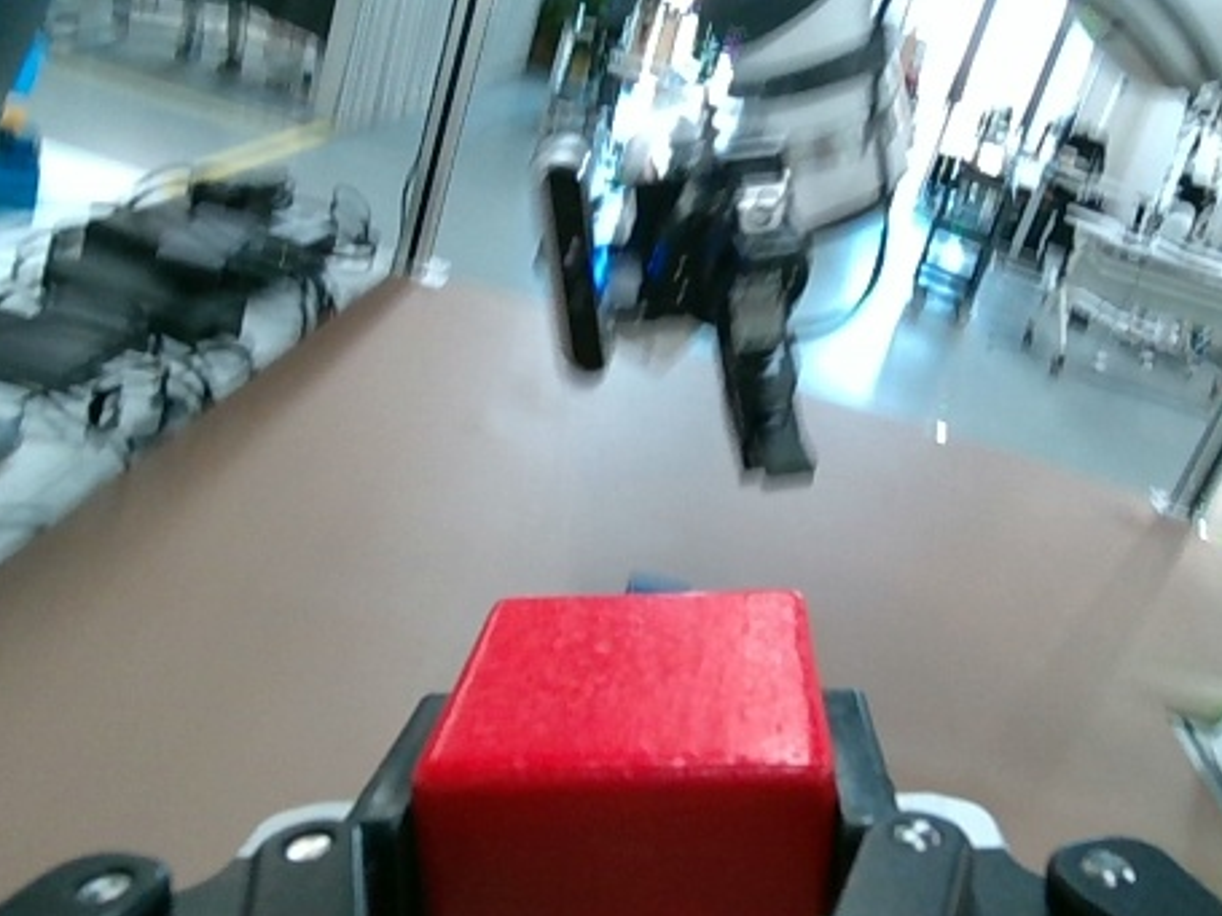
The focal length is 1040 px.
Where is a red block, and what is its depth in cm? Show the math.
Position in the image: (627, 799)
Edge pixels: (414, 788), (833, 788)
Apparent size = 833 - 414 = 419 px
Real size: about 4.9 cm
Depth = focal length * real size / apparent size = 1040 * 4.9 / 419 = 12.2 cm
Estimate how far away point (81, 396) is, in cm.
87.5
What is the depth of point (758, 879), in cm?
12.2
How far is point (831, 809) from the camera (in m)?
0.12
